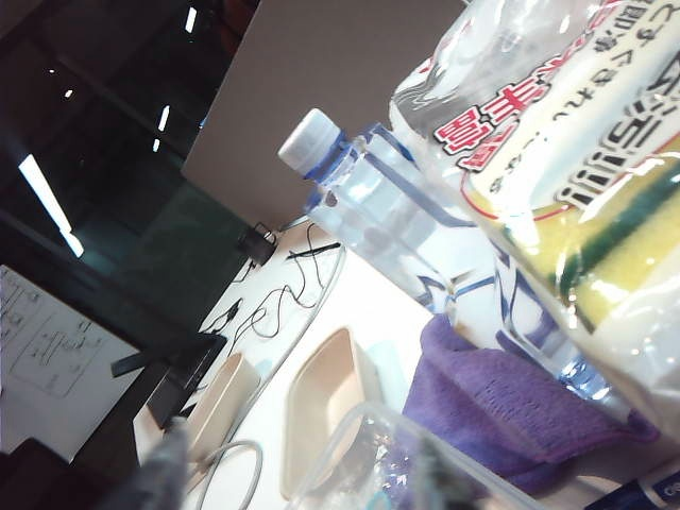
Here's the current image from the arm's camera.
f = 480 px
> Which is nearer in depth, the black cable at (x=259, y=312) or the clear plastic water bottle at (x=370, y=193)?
The closer one is the clear plastic water bottle.
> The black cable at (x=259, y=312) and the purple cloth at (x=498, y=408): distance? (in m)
Somewhere around 0.894 meters.
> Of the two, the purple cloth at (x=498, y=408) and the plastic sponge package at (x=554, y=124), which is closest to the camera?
The plastic sponge package, it seems.
